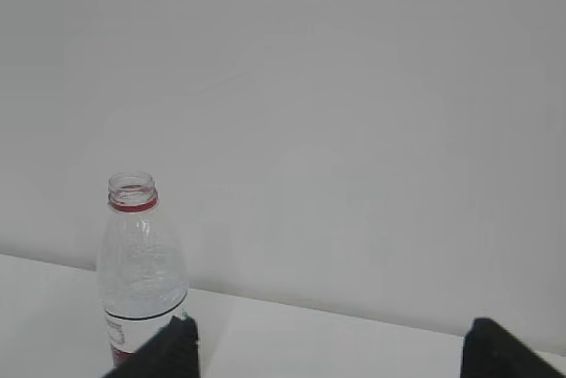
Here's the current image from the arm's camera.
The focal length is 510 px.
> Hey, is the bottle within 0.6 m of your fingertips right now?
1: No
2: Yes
2
